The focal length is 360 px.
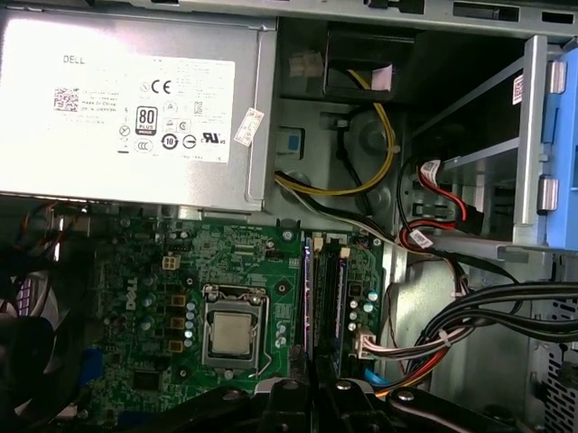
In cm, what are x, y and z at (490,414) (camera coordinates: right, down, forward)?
(16.1, 15.4, 28.1)

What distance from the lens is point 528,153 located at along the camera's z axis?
0.472ft

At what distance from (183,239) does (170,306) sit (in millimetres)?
55

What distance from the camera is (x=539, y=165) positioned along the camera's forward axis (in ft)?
0.48

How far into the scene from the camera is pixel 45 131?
148mm

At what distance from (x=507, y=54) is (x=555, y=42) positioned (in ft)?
0.06

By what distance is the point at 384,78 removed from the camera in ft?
0.50

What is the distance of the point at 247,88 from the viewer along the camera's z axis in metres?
0.15

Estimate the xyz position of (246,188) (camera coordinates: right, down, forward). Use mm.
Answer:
(-17, -13, 149)

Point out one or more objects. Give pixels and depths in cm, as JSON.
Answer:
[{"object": "grey power-supply box", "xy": [127, 109], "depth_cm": 14.8}, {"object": "square silver processor socket", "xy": [234, 329], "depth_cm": 28.4}, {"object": "green motherboard", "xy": [245, 261], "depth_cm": 29.0}]

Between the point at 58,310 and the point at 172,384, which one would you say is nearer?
the point at 58,310

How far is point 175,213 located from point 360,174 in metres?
0.16

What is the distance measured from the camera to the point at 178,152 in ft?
0.49

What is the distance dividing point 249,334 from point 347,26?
0.23 m

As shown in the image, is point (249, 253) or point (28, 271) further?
point (249, 253)

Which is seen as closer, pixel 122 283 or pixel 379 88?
pixel 379 88

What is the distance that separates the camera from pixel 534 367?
1.022 feet

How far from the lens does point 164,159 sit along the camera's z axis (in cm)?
14.9
